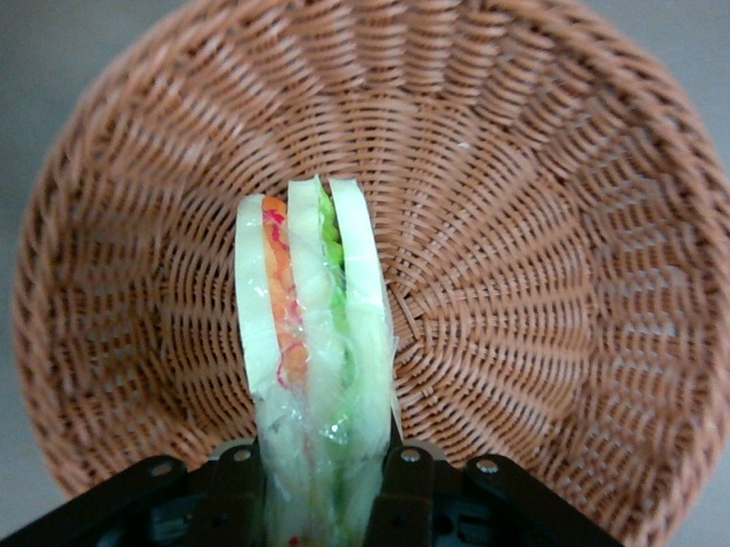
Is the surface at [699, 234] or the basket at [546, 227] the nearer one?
The surface at [699, 234] is closest.
